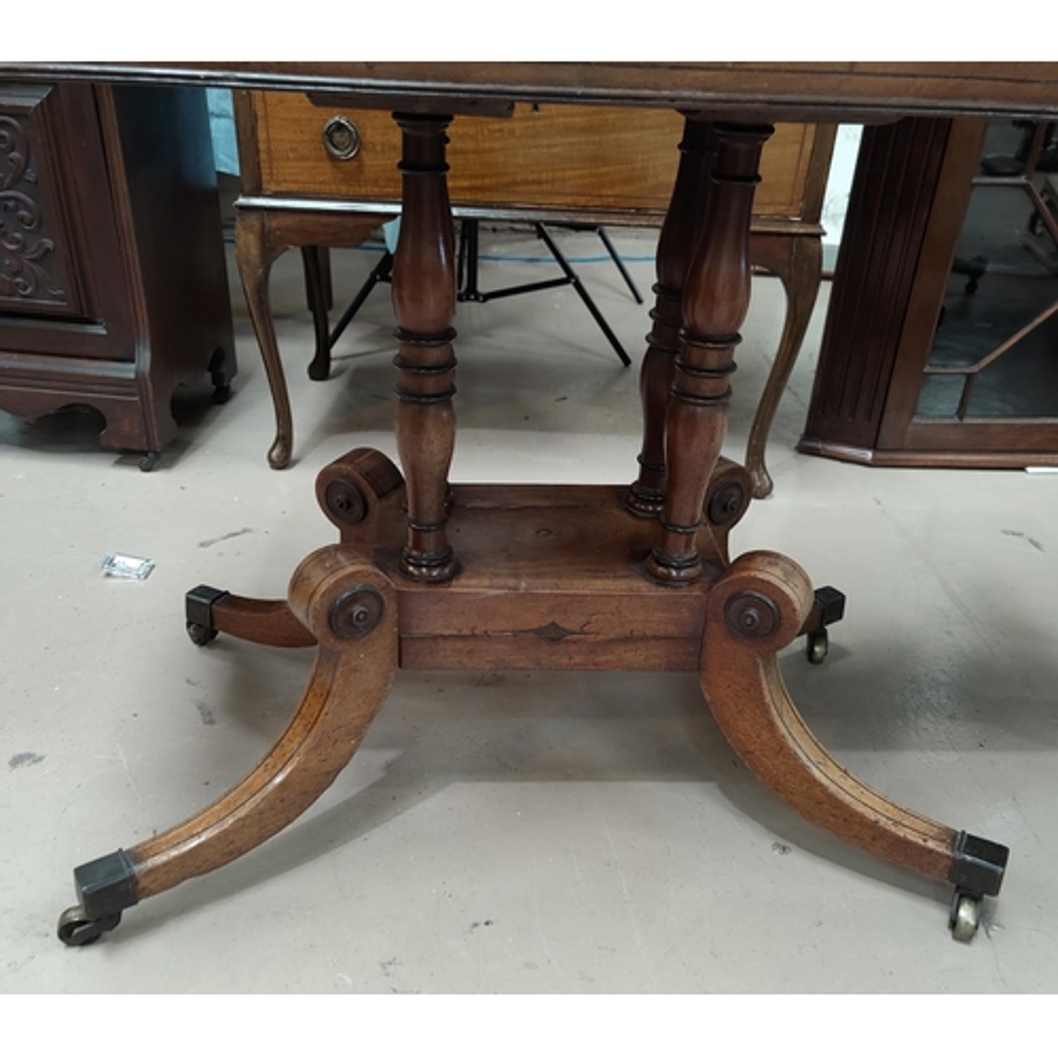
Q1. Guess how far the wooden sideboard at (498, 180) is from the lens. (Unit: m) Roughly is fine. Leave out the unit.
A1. 2.0

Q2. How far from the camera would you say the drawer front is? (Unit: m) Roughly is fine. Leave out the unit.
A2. 2.0

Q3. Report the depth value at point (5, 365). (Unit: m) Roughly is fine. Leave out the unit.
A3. 2.1

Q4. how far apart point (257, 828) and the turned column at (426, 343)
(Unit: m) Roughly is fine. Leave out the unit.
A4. 0.5

